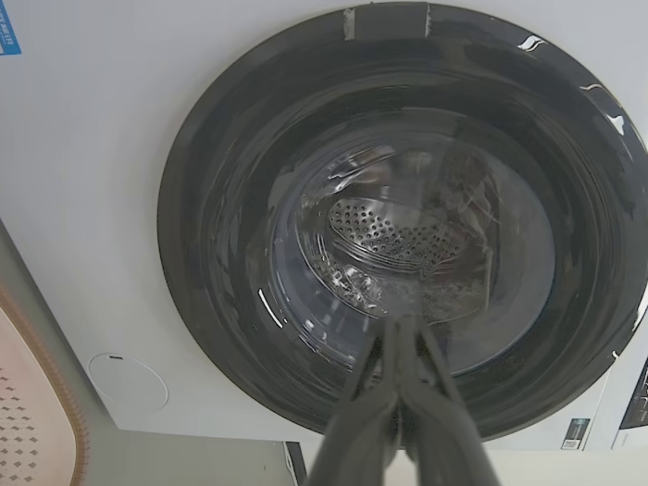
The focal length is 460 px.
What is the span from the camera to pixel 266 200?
0.446 meters

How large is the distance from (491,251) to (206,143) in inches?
11.59

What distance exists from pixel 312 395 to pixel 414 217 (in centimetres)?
24.4

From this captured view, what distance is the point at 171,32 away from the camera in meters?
0.399

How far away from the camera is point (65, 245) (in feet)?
1.788

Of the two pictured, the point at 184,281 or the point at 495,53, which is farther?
the point at 184,281

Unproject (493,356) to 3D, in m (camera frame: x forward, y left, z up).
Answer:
(0.483, -0.191, -0.129)

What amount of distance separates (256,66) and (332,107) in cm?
6.6

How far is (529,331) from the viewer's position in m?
0.456

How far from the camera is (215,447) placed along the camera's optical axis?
101.0cm

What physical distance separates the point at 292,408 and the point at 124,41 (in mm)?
411

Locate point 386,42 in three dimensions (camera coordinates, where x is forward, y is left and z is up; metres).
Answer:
(0.336, -0.047, 0.149)

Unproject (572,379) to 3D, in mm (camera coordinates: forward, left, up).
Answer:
(443, -266, -147)

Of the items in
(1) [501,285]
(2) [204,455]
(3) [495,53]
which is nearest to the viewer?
(3) [495,53]

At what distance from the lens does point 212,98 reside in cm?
39.5

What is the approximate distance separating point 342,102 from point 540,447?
523mm

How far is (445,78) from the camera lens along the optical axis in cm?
34.5

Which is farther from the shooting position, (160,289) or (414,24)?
(160,289)

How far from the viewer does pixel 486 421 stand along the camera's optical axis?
1.624 ft

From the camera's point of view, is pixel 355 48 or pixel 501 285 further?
pixel 501 285

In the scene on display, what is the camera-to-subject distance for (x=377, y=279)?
0.522 metres

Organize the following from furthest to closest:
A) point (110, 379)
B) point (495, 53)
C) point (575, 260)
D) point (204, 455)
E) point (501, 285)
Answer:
point (204, 455), point (110, 379), point (501, 285), point (575, 260), point (495, 53)

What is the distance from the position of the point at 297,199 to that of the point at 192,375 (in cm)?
30.0
